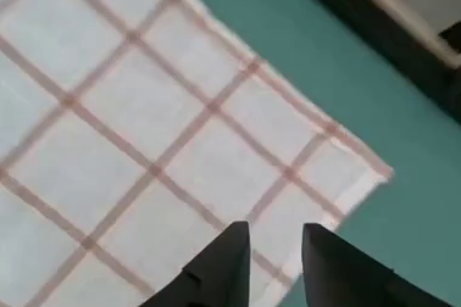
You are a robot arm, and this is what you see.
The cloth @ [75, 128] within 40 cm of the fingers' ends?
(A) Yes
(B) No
A
